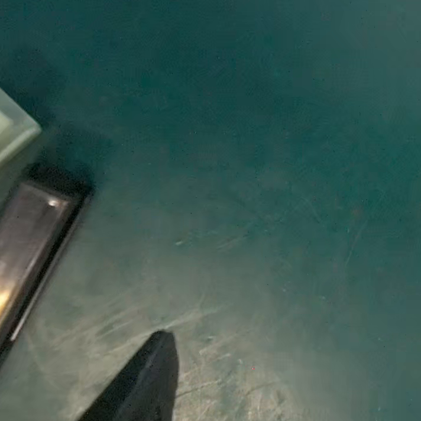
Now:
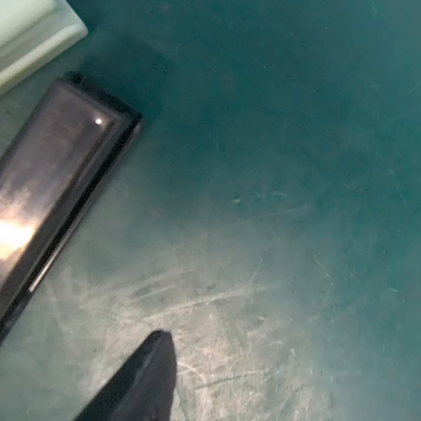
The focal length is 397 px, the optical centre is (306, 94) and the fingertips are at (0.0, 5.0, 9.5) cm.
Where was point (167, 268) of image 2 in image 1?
[125, 307]
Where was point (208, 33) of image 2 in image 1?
[140, 115]
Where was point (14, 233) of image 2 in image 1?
out of view
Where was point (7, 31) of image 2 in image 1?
out of view
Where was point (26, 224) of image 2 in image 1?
[4, 288]
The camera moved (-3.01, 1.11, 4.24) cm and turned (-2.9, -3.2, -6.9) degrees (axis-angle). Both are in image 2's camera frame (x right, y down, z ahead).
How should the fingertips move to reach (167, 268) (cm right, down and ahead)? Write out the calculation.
Match in image 1: (125, 307)
Lens distortion: small
Corrected for the turn = (125, 307) rotated by (2.9, 3.2, 6.9) degrees = (133, 256)
Parallax in x = 133 - 167 = -34 px
Pixels from centre = 133 - 306 = -173 px
Depth = (focal length * move right - pixels from centre * move ahead) / parallax = (397 * (-3.01) - (-173) * 4.24) / (-34) = (-1194.97 - (-733.52)) / (-34) = -461.45 / (-34) = 13.6 cm
Right of the camera: about -4.8 cm
Down from the camera: about 5.6 cm
From the fingertips = (right, down, depth) - fingertips = (-4.8, 5.6, 13.6) - (0.0, 5.0, 9.5) = (-4.8, 0.6, 4.1) cm
Is that point where the fingertips would close? no
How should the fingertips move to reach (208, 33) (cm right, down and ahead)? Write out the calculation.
Match in image 1: (140, 115)
Lens distortion: small
Corrected for the turn = (140, 115) rotated by (2.9, 3.2, 6.9) degrees = (165, 76)
Parallax in x = 165 - 208 = -43 px
Pixels from centre = 165 - 306 = -141 px
Depth = (focal length * move right - pixels from centre * move ahead) / parallax = (397 * (-3.01) - (-141) * 4.24) / (-43) = (-1194.97 - (-597.84)) / (-43) = -597.13 / (-43) = 13.9 cm
Right of the camera = (x - centre x) * depth / focal length = (208 - 306) * 13.9 / 397 = -3.4 cm
Down from the camera = (y - centre y) * depth / focal length = (33 - 94) * 13.9 / 397 = -2.1 cm
From the fingertips = (right, down, depth) - fingertips = (-3.4, -2.1, 13.9) - (0.0, 5.0, 9.5) = (-3.4, -7.1, 4.4) cm
Is that point where the fingertips would close? no
